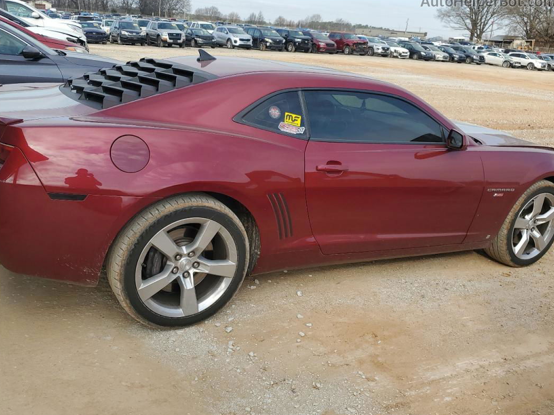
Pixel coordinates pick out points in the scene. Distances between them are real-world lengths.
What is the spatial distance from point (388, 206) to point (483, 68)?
125ft

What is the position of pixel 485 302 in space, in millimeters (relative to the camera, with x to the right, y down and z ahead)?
(1468, 667, 3998)

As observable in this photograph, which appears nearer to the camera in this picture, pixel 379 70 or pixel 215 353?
pixel 215 353

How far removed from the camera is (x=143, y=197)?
2838 millimetres

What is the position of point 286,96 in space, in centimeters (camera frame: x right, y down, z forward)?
(6, -68, 345)

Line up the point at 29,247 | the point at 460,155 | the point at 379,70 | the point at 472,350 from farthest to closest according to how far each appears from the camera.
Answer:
the point at 379,70 > the point at 460,155 > the point at 472,350 > the point at 29,247

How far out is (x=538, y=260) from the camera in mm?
4830

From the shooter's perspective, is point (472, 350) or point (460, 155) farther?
point (460, 155)

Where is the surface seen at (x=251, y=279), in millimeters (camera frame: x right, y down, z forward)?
(-181, 515, 3963)

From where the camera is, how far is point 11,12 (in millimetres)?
15612

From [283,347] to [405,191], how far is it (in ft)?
4.40

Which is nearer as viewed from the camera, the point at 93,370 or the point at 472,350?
the point at 93,370

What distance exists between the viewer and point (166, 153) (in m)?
2.91

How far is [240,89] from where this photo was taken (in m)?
3.31

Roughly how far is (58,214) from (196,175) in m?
0.73

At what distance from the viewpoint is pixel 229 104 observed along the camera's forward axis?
3.25 metres

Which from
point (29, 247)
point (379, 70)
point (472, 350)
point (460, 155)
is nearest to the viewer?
point (29, 247)

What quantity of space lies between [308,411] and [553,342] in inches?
70.8

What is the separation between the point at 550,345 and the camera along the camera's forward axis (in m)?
3.51

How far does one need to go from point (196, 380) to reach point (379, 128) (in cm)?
203

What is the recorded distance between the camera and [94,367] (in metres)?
2.81

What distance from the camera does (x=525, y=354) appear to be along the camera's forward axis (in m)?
3.38

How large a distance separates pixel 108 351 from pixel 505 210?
3.07m
